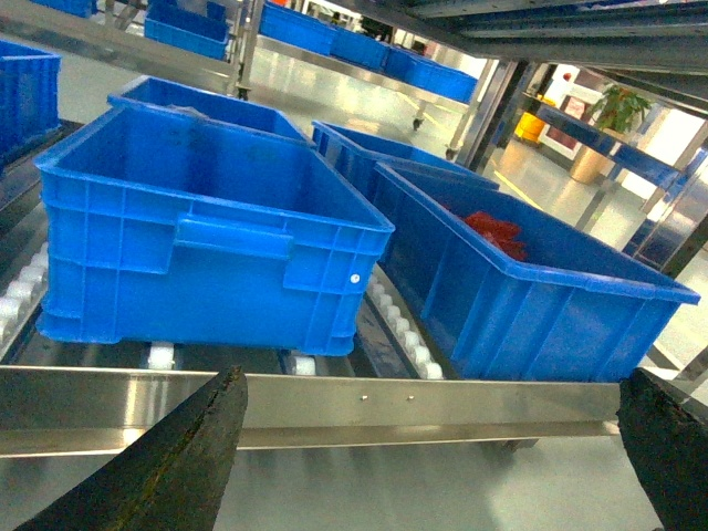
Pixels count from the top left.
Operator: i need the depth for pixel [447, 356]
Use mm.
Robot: Maybe 584 millimeters.
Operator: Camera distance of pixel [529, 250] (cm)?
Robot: 90.1 centimeters from the camera.
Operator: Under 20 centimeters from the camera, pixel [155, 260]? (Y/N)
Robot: N.
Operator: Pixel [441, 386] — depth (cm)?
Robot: 55.3 centimeters or so.
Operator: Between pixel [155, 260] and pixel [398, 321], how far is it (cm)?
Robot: ~36.2 centimeters
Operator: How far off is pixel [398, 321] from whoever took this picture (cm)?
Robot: Roughly 65.7 centimeters from the viewpoint.
